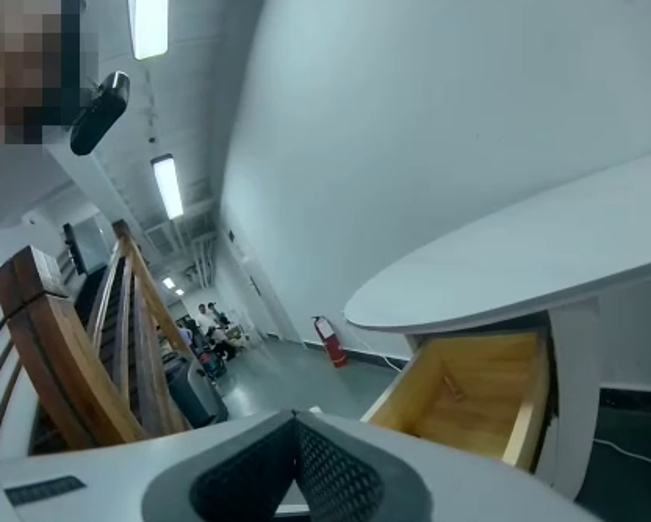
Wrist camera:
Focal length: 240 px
> Camera-to-point at 352,367 range? No need to be exact. Spell it out.
One hundred eighty-eight centimetres.
> Distance from the point at 465,188 to the point at 155,102? No need to be exact. Spell it out.
Two hundred twenty-six centimetres.
> What depth does the camera see the point at 404,301 at? No need to be exact. Spell it out.
Thirty-five centimetres.
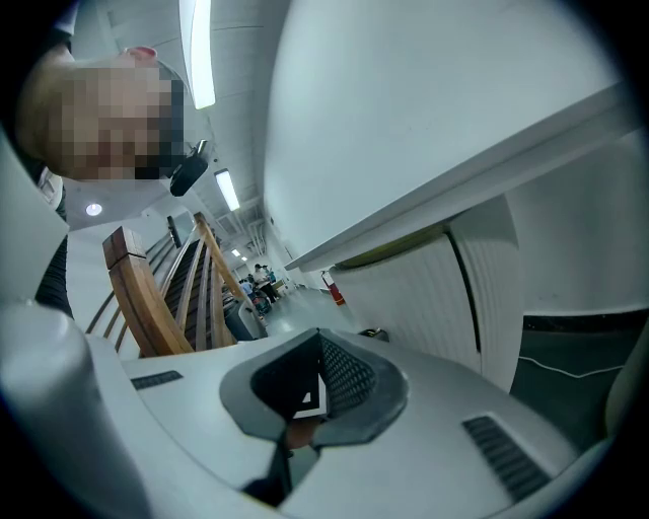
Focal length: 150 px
> Camera-to-point at 223,200 range? No need to be exact. Spell it out.
Two hundred eighty-two centimetres.
> Distance from the point at 293,236 to the point at 286,320? No need to be exact. Spell it out.
One hundred forty-eight centimetres.
> What depth does the camera see the point at 250,145 at? No need to be exact. Spell it out.
One hundred ninety-five centimetres.
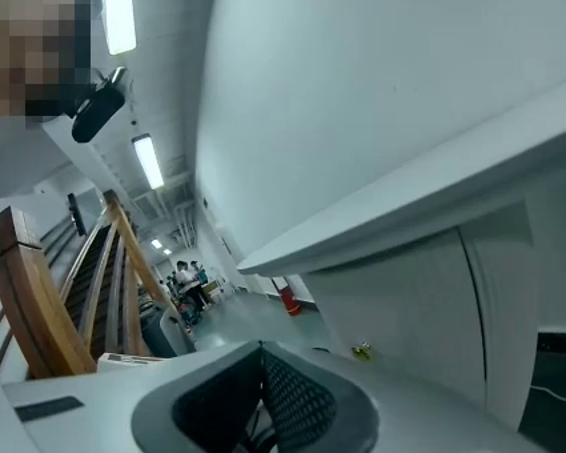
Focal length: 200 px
> Camera-to-point at 374,128 range? No need to be exact. Spell it out.
Sixty-five centimetres.
> Distance from the point at 203,205 to the point at 374,128? No need to be exact. Spell it out.
Three hundred fifty-one centimetres.
> What depth does the camera see the point at 165,331 at? No need to be exact. Spell it out.
One hundred fifty-seven centimetres.
